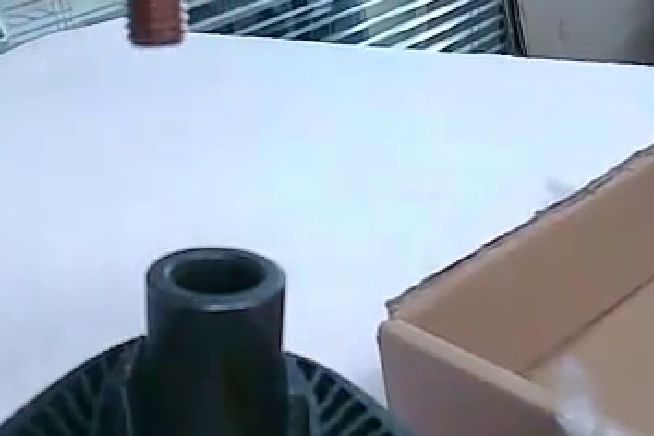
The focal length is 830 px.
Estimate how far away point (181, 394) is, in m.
0.112
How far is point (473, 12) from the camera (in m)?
1.143
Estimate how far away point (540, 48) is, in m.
1.194
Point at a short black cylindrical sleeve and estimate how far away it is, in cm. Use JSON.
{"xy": [215, 316], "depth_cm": 10.7}
